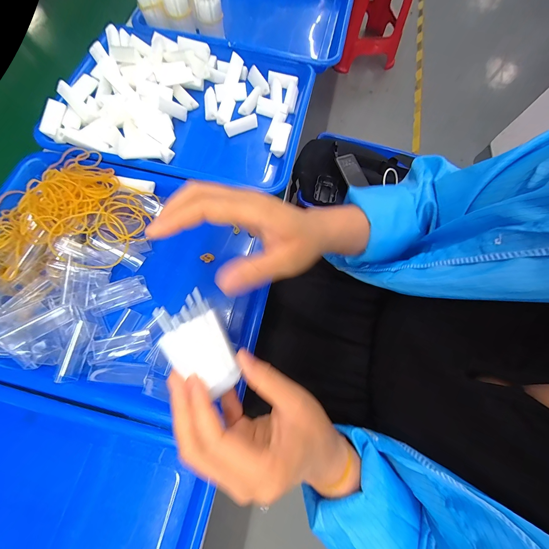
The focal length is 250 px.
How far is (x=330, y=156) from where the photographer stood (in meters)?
0.65

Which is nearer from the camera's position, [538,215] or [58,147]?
[538,215]

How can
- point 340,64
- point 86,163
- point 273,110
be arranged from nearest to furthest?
point 86,163, point 273,110, point 340,64

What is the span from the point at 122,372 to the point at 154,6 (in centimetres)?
51.6

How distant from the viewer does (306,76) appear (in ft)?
1.23

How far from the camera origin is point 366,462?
205 mm

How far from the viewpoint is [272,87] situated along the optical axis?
0.37m

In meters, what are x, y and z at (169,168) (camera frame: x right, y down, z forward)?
(-0.129, -0.131, 0.305)

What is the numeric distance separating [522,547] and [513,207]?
203 millimetres

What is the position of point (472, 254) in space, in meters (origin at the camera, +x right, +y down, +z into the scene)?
(0.156, -0.016, 0.194)

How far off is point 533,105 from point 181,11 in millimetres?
1324

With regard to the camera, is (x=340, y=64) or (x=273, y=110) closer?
(x=273, y=110)

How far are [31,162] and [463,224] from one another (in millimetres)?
474

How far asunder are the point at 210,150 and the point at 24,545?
0.46m

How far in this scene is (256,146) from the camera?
36.0 centimetres

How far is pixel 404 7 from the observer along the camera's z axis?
1.60 meters

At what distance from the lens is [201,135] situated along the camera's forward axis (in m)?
0.37

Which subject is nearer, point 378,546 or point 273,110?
point 378,546

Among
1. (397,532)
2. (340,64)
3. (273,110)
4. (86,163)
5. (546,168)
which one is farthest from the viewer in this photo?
(340,64)

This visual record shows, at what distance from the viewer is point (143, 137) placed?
1.064 feet

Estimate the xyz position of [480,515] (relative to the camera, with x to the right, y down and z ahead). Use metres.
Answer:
(0.127, 0.148, 0.152)

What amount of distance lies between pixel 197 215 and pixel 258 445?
6.92 inches

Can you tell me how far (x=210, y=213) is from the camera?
0.568 feet
